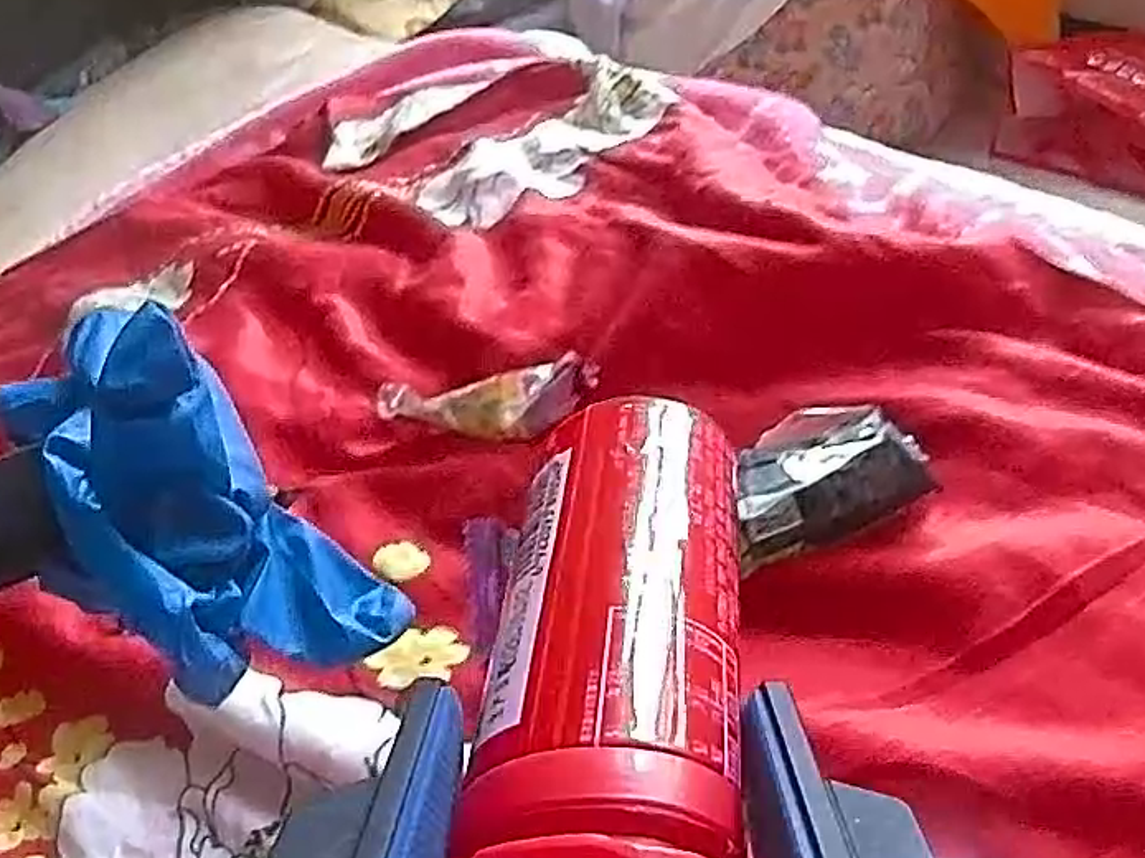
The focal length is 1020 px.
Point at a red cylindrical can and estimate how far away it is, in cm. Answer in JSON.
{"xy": [611, 665], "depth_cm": 11.6}
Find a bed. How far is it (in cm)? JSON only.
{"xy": [774, 286], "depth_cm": 34.5}
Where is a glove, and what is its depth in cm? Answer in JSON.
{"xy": [182, 500], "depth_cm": 13.6}
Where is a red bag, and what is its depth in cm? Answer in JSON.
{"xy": [1114, 104], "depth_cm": 122.9}
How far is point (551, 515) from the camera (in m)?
0.141
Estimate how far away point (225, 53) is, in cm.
128.5
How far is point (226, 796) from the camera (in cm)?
26.0
